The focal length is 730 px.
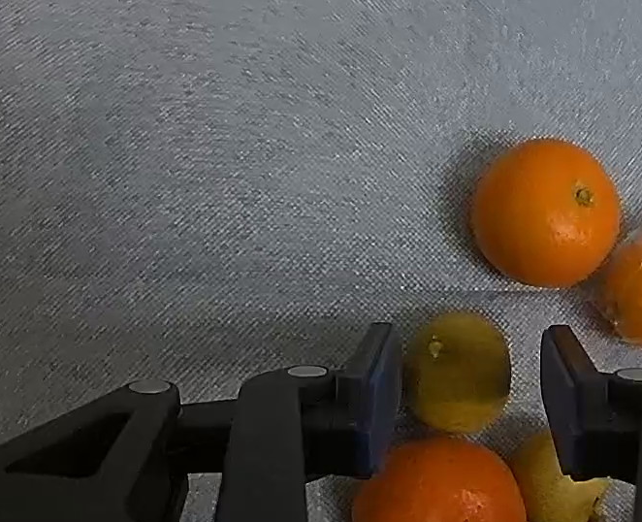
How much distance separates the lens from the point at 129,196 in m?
0.189

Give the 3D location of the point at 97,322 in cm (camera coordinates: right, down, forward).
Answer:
(-5.8, 1.7, 18.1)

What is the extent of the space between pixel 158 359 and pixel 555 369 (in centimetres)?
10.0

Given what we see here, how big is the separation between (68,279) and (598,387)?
13.5 centimetres

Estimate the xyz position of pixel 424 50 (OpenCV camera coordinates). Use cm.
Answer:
(3.0, -6.3, 20.9)

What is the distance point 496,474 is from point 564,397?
2.10 inches

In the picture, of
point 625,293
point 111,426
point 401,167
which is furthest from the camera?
point 401,167

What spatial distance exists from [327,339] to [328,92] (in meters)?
0.069

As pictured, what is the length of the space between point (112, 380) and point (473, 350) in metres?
0.090

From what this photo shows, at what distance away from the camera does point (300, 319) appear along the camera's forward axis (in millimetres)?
187

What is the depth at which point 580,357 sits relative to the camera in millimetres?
120

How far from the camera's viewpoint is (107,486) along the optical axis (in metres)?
0.076

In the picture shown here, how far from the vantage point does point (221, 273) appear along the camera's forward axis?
187 mm

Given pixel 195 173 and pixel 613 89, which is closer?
pixel 195 173

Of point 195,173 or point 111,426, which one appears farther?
point 195,173

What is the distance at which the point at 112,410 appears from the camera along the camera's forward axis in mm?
96

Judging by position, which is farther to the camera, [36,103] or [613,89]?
[613,89]

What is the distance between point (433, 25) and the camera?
8.31 inches

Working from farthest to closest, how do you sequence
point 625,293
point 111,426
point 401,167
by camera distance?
1. point 401,167
2. point 625,293
3. point 111,426

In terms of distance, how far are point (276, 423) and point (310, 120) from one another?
4.78 inches

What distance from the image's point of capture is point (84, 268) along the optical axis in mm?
184

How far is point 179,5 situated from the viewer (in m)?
0.202

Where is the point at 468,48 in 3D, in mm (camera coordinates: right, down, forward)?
(45, -65, 211)
